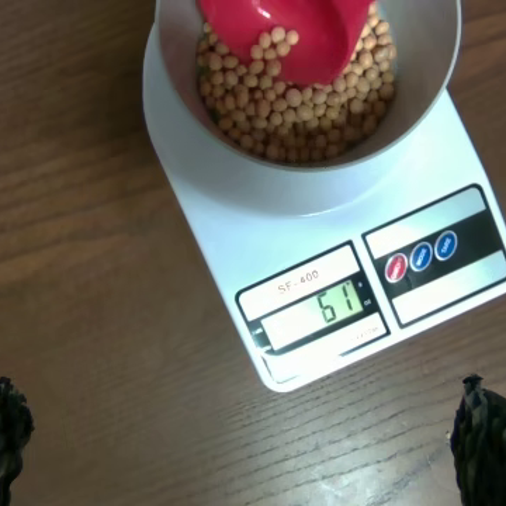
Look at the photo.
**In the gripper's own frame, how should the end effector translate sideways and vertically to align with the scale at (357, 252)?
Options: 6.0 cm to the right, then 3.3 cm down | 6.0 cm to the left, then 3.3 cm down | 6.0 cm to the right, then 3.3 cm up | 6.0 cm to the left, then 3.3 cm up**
6.0 cm to the right, then 3.3 cm down

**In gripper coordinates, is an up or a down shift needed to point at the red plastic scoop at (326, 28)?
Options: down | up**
up

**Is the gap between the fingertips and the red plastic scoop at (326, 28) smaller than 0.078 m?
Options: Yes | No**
No

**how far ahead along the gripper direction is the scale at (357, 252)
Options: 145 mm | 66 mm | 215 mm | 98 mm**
145 mm

